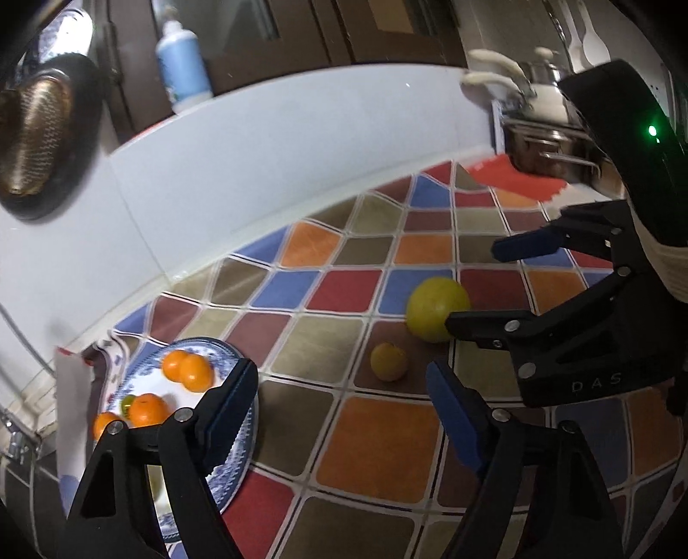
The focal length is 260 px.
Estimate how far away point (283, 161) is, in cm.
32.7
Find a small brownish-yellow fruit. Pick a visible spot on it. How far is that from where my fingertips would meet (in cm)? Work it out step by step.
Where the fingertips would meet: at (340, 361), depth ≈ 13.1 cm
Small brownish-yellow fruit: at (388, 360), depth ≈ 17.4 cm
Forward = object depth - fingertip depth = 17.4 - 13.1 = 4.3 cm
Right of the fingertips ≈ 3.2 cm
Down from the fingertips ≈ 1.1 cm
Total distance = √(forward² + right² + down²) = √(4.3² + 3.2² + 1.1²) = 5.5 cm
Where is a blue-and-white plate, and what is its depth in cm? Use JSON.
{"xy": [142, 379], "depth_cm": 22.9}
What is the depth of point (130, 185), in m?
0.234
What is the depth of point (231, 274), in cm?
32.8
